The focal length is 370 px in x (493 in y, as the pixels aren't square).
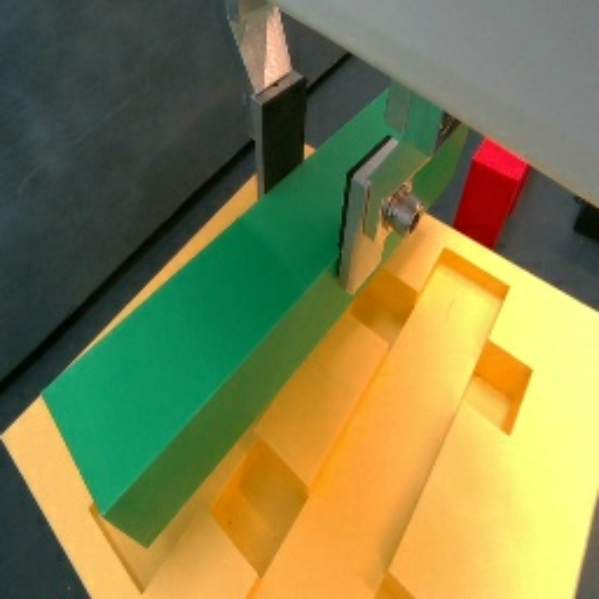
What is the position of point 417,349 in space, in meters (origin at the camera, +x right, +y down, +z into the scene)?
(0.068, 0.020, 0.200)

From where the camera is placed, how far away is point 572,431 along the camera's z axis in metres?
0.17

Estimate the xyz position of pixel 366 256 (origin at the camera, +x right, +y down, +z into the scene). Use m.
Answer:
(0.025, -0.012, 0.126)

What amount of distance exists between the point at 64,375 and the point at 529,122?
0.12 m

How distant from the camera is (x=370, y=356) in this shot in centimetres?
18.9

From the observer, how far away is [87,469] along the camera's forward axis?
9.5 centimetres

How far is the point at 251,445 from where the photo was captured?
0.588ft

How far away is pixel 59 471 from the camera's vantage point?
16.9 centimetres

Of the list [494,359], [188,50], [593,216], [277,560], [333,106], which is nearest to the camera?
[277,560]

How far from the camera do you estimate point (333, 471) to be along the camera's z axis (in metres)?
0.17

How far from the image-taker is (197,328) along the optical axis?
0.377ft

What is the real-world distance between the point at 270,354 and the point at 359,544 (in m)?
0.08

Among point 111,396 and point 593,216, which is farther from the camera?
point 593,216

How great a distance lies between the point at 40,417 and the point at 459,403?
211 millimetres

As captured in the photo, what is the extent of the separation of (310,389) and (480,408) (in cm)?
9.6

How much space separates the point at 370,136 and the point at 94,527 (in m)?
0.18

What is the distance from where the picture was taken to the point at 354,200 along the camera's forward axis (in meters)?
0.11

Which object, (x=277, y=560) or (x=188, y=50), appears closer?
(x=277, y=560)

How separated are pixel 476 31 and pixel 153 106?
0.31 meters

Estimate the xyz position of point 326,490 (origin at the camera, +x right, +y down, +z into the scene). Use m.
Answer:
(0.016, 0.065, 0.168)

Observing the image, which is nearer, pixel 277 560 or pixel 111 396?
pixel 111 396

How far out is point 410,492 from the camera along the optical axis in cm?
16.6

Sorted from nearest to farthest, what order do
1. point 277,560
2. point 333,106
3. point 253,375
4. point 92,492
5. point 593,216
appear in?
1. point 92,492
2. point 253,375
3. point 277,560
4. point 593,216
5. point 333,106
